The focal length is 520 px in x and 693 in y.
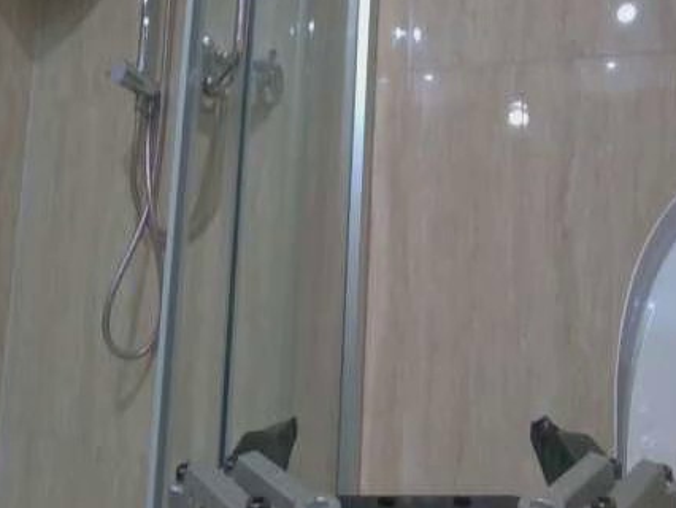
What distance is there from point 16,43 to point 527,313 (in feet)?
3.964

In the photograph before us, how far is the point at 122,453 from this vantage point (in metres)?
1.126

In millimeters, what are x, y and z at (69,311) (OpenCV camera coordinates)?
(-594, 98, 1206)

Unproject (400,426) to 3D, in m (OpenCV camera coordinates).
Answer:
(0.112, 0.231, 0.909)

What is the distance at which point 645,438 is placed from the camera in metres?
0.494

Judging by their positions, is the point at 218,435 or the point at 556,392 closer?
the point at 218,435

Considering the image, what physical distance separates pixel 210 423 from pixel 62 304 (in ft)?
2.580

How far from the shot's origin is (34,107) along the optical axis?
4.233 feet

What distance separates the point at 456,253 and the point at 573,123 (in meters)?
0.267

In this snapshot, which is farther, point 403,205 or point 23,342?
point 23,342

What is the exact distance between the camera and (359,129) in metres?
0.966

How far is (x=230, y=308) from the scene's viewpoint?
2.004 ft

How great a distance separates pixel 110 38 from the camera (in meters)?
1.233

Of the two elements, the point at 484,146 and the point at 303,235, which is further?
the point at 484,146

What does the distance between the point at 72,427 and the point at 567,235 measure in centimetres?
106.8

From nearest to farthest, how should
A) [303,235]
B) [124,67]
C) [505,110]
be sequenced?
1. [303,235]
2. [505,110]
3. [124,67]

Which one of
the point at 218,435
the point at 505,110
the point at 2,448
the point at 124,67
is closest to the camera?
the point at 218,435

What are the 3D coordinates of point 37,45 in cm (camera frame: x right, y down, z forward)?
(-70.4, -36.8, 130.1)

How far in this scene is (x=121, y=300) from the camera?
3.846ft

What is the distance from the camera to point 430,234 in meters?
0.945

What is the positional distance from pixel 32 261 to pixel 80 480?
391 millimetres

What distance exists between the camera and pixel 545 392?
82.0cm

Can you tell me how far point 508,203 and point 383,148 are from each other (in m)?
0.253
